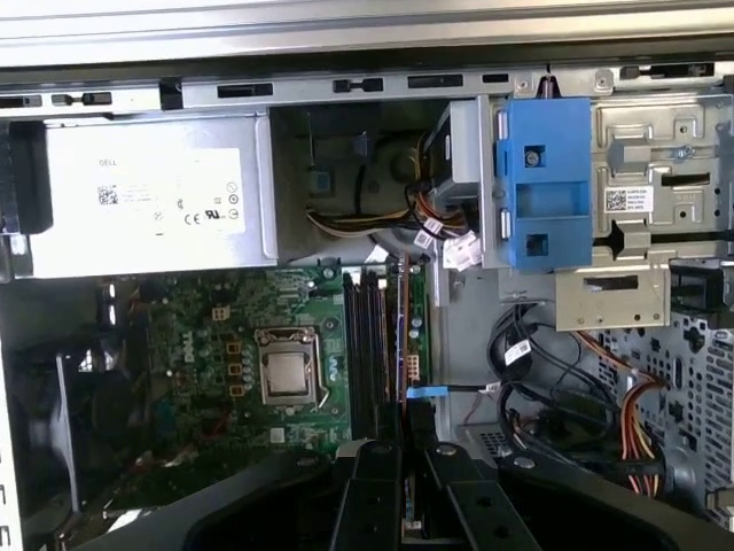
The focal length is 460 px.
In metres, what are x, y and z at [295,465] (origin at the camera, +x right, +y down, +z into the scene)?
(-0.017, 0.043, 0.105)

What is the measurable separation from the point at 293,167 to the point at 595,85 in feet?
0.600

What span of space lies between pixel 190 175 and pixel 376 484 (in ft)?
0.626

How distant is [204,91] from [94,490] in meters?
0.236

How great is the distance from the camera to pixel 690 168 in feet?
0.758

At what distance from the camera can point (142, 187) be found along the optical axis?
232 mm

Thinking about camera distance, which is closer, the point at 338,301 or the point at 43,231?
the point at 43,231

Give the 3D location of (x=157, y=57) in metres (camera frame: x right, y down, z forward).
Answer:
(-0.098, -0.104, 0.210)

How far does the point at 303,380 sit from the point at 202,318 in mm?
100

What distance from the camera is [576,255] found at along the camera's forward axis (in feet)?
0.735

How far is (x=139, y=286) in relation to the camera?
35.3cm

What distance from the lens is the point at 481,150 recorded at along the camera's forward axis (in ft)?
0.742

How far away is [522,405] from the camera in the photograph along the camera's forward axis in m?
0.392

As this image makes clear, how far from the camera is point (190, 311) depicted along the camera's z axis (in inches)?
15.08

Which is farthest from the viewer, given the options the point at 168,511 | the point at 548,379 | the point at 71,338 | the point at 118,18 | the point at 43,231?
the point at 548,379

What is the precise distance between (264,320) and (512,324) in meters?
0.211

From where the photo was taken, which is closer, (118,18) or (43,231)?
(118,18)

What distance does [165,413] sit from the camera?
0.385 meters

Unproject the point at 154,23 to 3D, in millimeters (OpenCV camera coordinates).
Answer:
(-98, -118, 205)

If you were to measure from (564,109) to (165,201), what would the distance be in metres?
0.205

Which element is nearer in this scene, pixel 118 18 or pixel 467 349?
pixel 118 18

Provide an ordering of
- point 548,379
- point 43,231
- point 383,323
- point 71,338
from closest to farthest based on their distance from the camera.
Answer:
point 43,231
point 71,338
point 383,323
point 548,379

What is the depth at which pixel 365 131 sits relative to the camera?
0.762 ft
